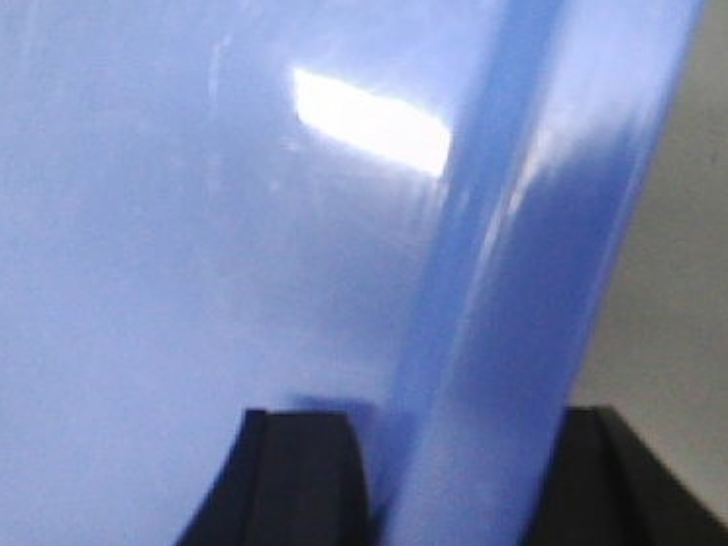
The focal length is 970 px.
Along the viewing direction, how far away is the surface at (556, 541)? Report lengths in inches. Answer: approximately 3.4 in
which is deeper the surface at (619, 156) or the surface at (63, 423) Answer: the surface at (63, 423)
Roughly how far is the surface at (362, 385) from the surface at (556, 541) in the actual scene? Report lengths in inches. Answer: approximately 2.4 in
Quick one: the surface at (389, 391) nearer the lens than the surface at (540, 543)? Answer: no
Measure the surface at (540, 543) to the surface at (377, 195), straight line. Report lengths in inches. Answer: approximately 2.6 in
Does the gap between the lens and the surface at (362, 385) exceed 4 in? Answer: yes
